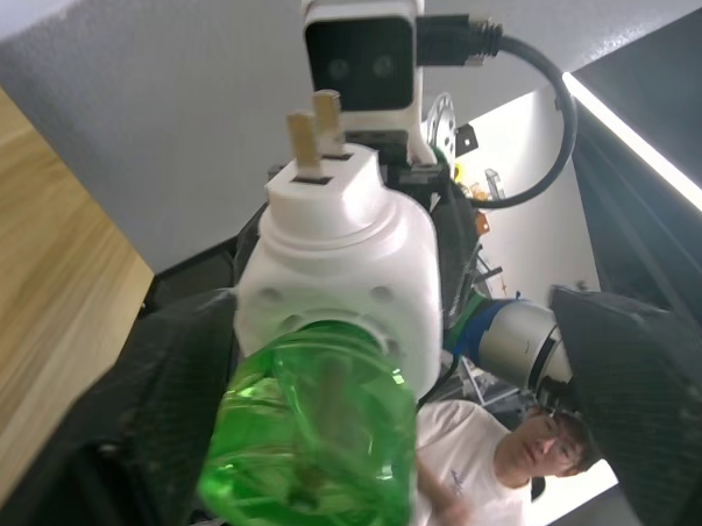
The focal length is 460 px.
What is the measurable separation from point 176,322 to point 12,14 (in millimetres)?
679

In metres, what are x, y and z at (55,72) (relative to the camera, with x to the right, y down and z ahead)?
(-0.386, -0.249, 0.602)

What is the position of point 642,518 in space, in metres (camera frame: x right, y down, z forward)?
(0.048, 0.042, 0.074)

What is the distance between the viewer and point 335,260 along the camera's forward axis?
0.321 ft

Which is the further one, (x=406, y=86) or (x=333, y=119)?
(x=406, y=86)

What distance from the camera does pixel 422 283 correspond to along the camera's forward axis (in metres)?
0.102

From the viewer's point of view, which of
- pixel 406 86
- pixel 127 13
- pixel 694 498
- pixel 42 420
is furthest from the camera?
pixel 127 13

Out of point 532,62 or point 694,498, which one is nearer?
point 694,498

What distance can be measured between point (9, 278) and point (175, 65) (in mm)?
398

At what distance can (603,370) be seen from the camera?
0.274 feet

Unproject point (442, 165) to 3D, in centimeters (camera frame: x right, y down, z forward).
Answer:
(3.7, -3.9, 18.5)

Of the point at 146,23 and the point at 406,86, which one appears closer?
the point at 406,86

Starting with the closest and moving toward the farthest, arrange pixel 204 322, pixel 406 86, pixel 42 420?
pixel 204 322 < pixel 406 86 < pixel 42 420

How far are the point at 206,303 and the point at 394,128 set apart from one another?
118 millimetres

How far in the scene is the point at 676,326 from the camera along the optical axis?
7.4 cm

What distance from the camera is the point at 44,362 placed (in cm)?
34.7

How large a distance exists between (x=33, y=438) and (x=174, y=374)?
1.043 feet

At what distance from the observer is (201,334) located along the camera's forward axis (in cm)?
8.5

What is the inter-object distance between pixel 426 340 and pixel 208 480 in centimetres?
5.4

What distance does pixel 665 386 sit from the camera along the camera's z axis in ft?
0.218

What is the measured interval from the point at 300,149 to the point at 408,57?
88mm

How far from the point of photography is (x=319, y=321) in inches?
4.01

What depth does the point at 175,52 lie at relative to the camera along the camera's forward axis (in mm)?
620
